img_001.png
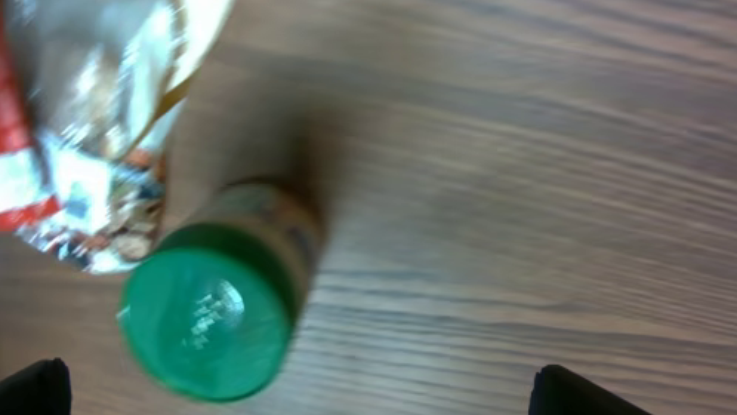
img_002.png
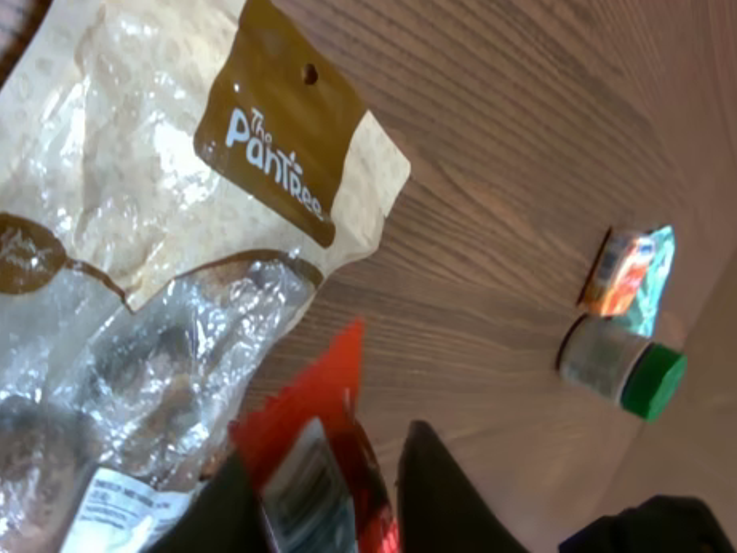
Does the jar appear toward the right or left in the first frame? Left
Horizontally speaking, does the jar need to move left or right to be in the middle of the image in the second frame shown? Left
